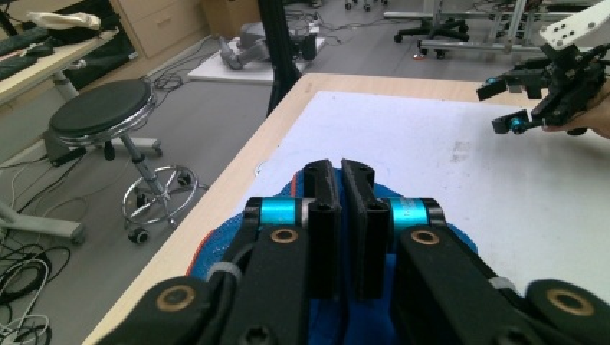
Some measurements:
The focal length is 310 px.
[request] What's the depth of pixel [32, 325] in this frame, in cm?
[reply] ~106.9 cm
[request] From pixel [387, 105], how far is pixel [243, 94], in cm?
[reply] ~154.8 cm
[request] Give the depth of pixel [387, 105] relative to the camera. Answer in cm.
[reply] ~59.8 cm
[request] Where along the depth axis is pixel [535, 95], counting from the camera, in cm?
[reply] ~43.6 cm
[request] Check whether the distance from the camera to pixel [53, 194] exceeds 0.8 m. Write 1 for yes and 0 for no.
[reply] 1
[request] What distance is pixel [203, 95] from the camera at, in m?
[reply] ~2.069 m
